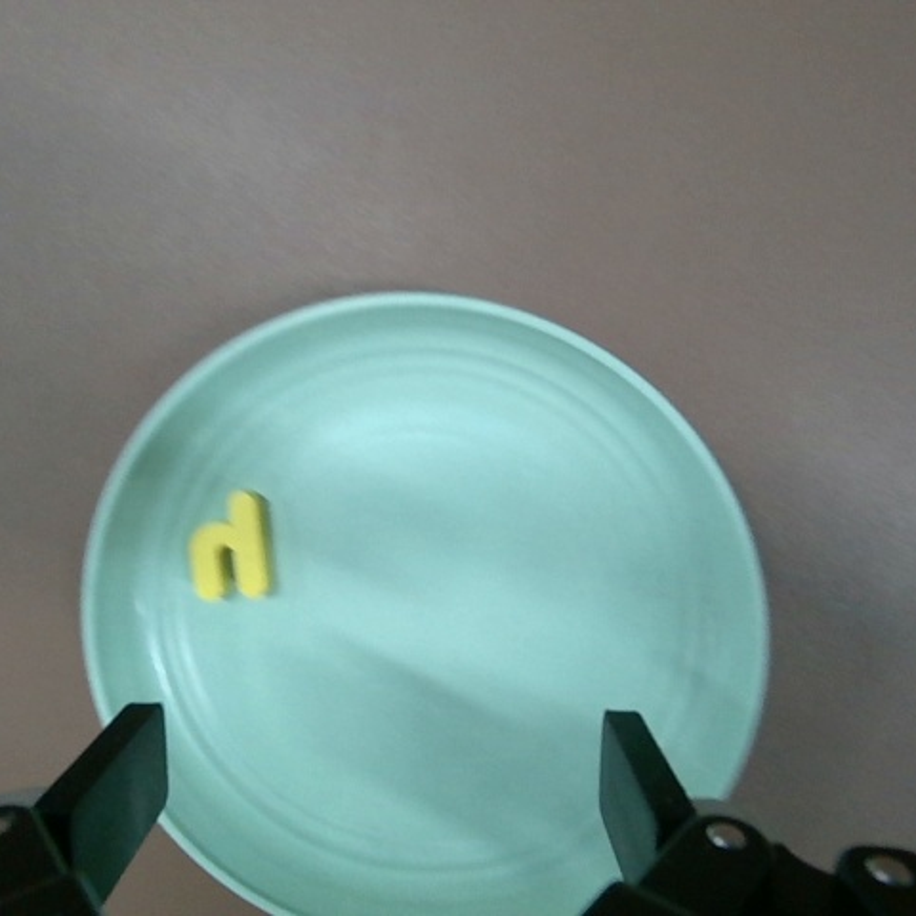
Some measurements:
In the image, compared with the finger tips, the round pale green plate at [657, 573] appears higher.
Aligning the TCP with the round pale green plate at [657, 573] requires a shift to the right.
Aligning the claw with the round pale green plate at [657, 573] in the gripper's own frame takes 7.8 centimeters right and 2.5 centimeters up.
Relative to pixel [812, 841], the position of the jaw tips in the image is higher.
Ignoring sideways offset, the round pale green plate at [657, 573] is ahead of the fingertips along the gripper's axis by 6.2 centimeters.
